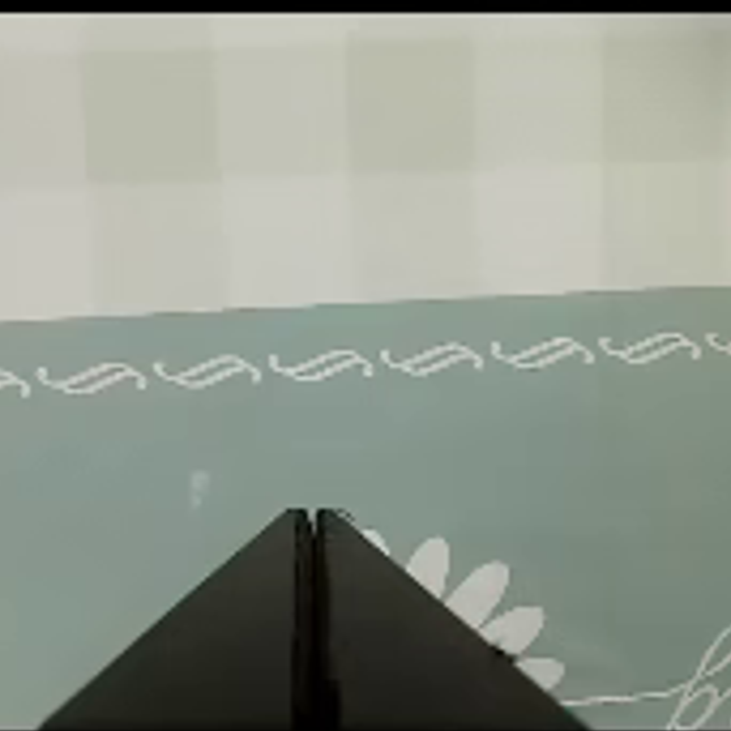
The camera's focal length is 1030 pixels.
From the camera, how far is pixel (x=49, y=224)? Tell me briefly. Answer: Approximately 30.4 cm.
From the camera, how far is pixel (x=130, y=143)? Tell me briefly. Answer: Approximately 30.4 cm.
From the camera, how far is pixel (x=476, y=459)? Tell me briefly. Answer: Approximately 32.4 cm.
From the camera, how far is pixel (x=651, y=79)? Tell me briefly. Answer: Approximately 32.1 cm.
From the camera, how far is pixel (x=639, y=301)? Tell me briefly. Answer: Approximately 32.6 cm.
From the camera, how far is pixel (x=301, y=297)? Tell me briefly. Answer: Approximately 31.4 cm.
